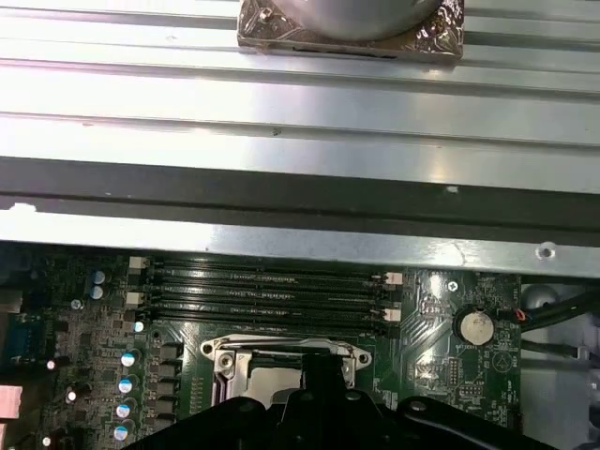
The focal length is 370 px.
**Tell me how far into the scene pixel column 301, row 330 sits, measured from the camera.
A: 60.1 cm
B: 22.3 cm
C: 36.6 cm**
B

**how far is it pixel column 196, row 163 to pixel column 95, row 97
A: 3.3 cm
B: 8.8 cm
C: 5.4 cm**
B

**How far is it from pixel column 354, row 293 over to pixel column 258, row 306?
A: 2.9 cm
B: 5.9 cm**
B

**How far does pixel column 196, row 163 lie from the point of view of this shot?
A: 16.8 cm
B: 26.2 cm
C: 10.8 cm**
B

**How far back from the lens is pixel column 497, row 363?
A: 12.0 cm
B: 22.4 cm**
B

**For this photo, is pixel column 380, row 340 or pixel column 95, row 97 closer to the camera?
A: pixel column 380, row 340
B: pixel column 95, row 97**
A

